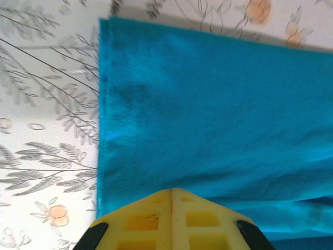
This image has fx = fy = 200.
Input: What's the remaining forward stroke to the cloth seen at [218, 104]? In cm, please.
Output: 6.2 cm
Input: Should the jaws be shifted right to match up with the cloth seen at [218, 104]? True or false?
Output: true
